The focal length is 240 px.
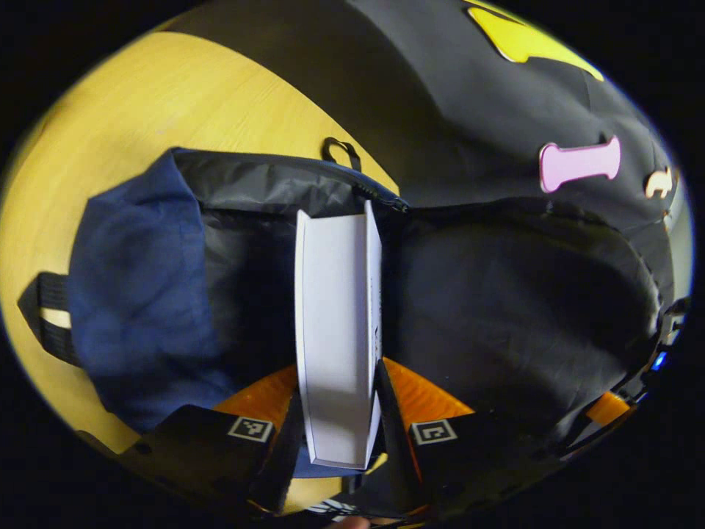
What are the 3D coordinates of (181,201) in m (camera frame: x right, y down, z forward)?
(-0.104, -0.044, 0.108)

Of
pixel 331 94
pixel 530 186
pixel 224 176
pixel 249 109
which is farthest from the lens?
pixel 530 186

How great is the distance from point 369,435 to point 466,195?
0.556m

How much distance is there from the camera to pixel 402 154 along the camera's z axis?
0.419 metres

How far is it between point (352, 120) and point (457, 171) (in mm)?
251

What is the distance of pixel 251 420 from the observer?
6.1cm

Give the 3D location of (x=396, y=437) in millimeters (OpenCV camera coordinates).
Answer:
(16, 72, 62)

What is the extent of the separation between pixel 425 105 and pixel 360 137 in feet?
0.498

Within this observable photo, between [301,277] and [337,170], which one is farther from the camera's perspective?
[337,170]

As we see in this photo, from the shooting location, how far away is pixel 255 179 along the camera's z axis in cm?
13.7

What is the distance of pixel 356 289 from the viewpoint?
101mm

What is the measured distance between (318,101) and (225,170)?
0.298 metres

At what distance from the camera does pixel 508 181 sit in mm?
406

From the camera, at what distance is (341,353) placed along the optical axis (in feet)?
0.321

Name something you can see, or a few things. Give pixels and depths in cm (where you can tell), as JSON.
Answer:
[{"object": "white book", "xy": [335, 330], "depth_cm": 10.0}, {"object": "blue schoolbag", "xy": [141, 293]}]

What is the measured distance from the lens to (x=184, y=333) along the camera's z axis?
0.361 ft

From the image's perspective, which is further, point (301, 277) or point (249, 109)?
point (249, 109)

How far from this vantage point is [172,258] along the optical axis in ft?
0.353
